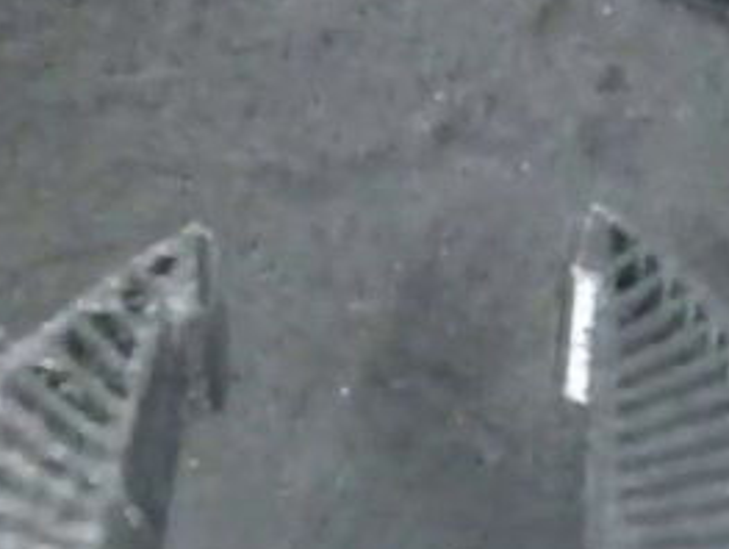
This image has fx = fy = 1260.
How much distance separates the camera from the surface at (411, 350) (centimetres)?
about 15.5 cm

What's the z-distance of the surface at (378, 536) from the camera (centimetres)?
about 15.3 cm

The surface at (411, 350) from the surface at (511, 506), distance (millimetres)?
about 21 mm

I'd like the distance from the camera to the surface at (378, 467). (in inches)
about 6.1 in

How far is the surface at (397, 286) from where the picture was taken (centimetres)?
about 15.5 cm

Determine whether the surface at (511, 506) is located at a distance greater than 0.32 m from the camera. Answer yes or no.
no

